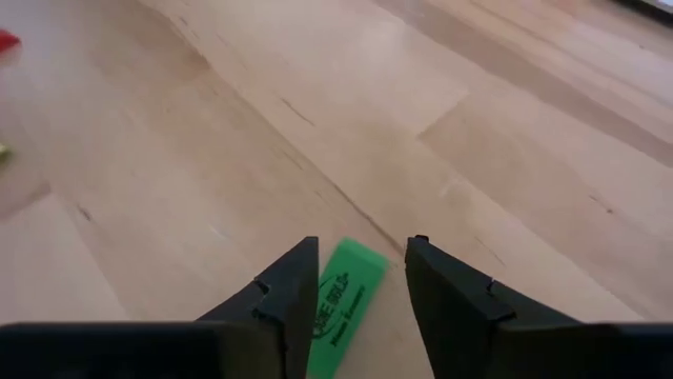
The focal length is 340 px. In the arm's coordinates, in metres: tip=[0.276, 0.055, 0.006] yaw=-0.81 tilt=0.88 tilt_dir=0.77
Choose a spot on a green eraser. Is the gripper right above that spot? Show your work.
Green eraser: at (351, 278)
Spot straight below the gripper: (362, 269)
Gap right in the image ≈ -0.005 m
Gap up in the image ≈ -0.004 m
Image right, in the arm's axes = (cos(yaw), sin(yaw)) = (cos(-0.81), sin(-0.81)) = (0.689, -0.724)
Image up, in the arm's axes = (-sin(yaw), cos(yaw)) = (0.724, 0.689)
Move = gap right × image right + gap up × image up = -0.005 × (0.689, -0.724) + (-0.004) × (0.724, 0.689) = (-0.006, 0.001) m
Goal = tip + move = (0.276, 0.055) + (-0.006, 0.001) = (0.270, 0.056) m
Length of the move = √((-0.006)² + 0.001²) = 0.006 m
Lined up (within 0.02 m)? 0.006 < 0.02, so yes
